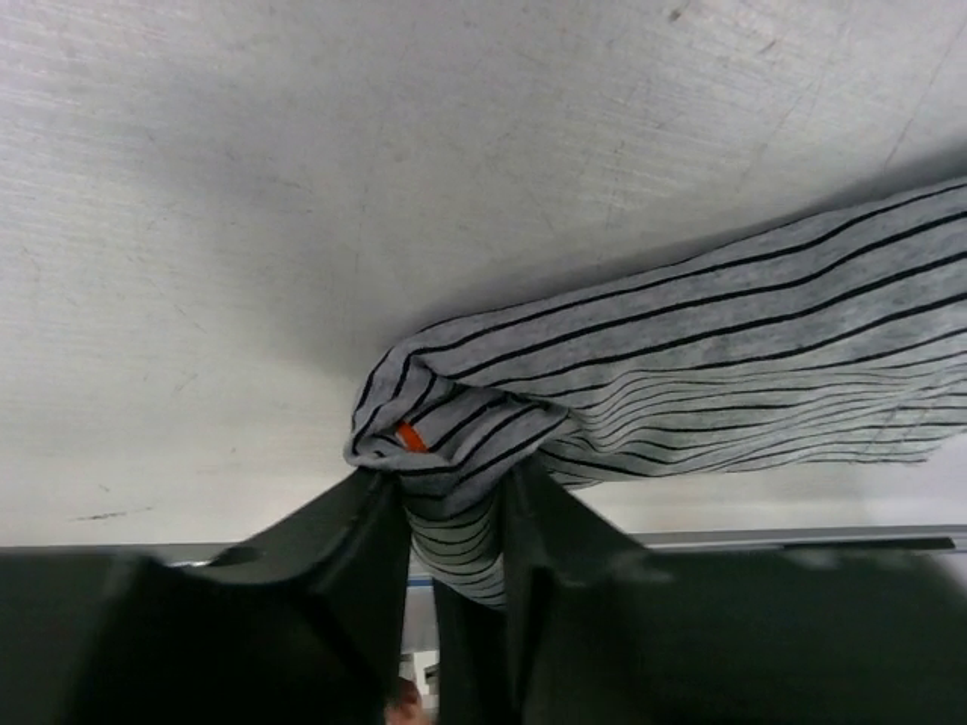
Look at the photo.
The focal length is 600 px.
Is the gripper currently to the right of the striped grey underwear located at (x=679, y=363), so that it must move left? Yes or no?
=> No.
